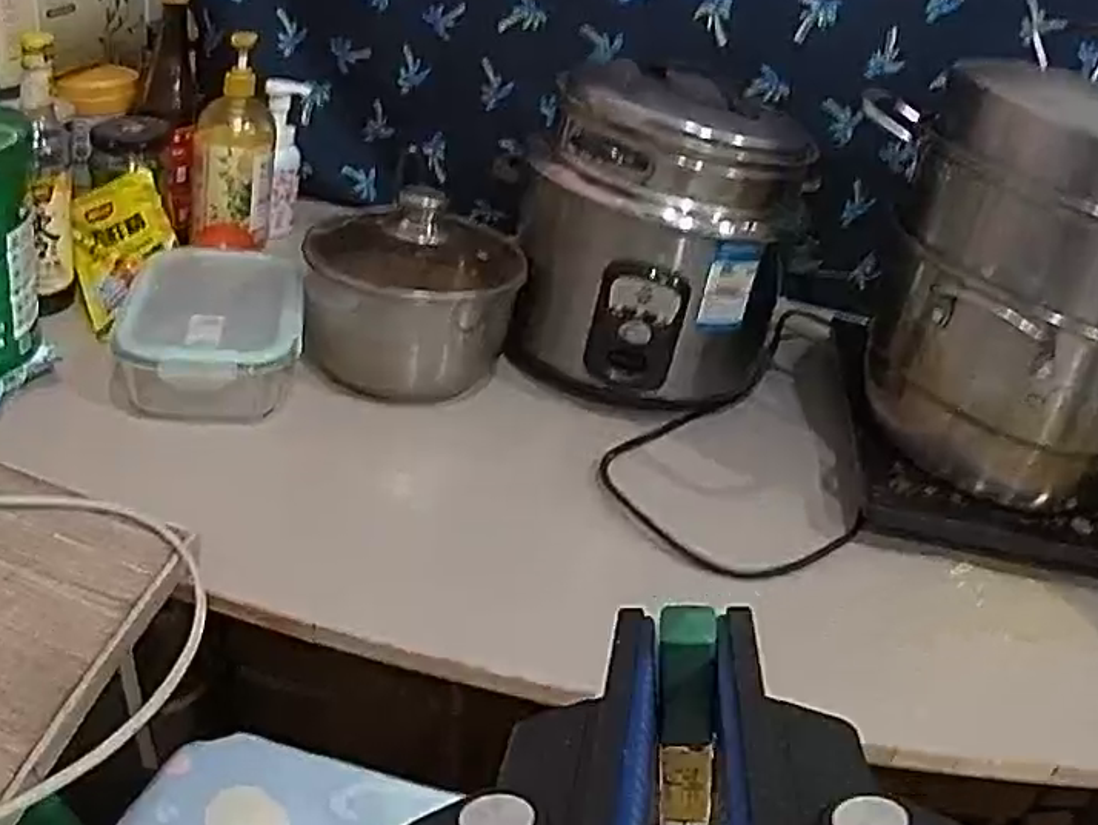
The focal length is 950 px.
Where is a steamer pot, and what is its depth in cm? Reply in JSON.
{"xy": [1049, 280], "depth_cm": 64.0}
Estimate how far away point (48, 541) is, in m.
0.463
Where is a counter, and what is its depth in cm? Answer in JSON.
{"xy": [449, 514], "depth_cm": 63.9}
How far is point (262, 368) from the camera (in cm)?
63.4
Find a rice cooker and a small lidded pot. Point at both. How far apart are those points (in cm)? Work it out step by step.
Rice cooker: pixel (652, 250), depth ≈ 73.1 cm
Small lidded pot: pixel (414, 296), depth ≈ 69.2 cm
Gap across the image ≈ 18.3 cm
Depth gap = 73.1 - 69.2 = 3.9 cm
Distance = √(gap across the image² + depth gap²) = √(18.3² + 3.9²) = 18.7 cm
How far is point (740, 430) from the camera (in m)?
0.838
